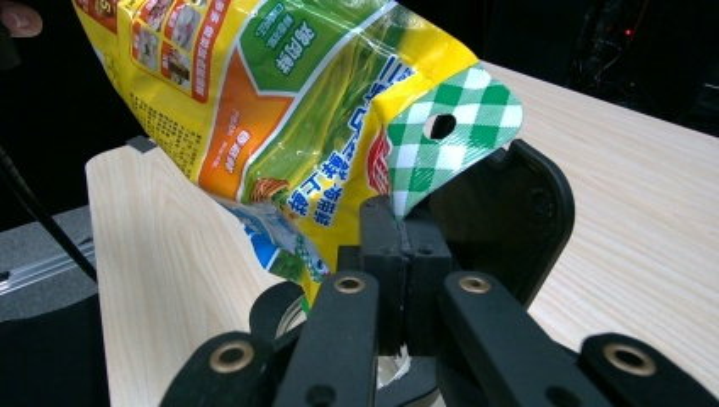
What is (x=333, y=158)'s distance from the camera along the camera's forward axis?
128mm

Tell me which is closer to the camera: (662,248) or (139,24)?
(139,24)

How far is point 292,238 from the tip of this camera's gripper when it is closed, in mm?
58

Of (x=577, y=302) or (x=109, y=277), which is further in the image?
(x=109, y=277)

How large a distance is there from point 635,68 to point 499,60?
60.6cm

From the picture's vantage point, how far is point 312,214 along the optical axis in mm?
132

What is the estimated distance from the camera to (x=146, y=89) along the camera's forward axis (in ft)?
0.54

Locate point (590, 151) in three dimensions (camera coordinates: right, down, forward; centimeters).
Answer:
(24.9, -5.5, 39.4)

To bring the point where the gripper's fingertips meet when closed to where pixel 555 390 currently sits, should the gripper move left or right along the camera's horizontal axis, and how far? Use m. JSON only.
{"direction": "right", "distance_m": 0.017}

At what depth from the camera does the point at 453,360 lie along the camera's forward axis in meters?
0.07

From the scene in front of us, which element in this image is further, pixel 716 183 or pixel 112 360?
pixel 716 183

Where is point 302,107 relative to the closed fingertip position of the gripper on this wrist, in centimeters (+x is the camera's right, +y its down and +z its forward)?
(-3.0, -4.2, 2.6)

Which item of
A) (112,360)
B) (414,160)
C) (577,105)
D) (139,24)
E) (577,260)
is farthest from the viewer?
(577,105)

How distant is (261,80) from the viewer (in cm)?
14.0

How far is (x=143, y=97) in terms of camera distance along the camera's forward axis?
0.17 metres

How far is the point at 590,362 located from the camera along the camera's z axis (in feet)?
0.18

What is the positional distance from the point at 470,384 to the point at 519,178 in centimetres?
4.9

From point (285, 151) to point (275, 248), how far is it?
0.05m

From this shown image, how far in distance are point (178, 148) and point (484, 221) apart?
0.14m

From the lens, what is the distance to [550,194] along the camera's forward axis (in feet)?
0.27

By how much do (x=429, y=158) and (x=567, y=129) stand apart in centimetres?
41.6

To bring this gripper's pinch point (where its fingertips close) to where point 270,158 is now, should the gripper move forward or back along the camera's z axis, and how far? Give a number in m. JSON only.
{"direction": "forward", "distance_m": 0.036}

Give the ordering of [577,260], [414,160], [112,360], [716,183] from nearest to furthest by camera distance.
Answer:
[414,160], [112,360], [577,260], [716,183]

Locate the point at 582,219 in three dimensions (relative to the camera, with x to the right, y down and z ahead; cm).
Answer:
(19.2, 1.4, 31.6)

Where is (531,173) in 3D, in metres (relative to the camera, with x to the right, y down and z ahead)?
(0.040, -0.007, 0.085)

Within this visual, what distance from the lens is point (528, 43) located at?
1436 millimetres

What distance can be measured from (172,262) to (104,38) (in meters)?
0.19
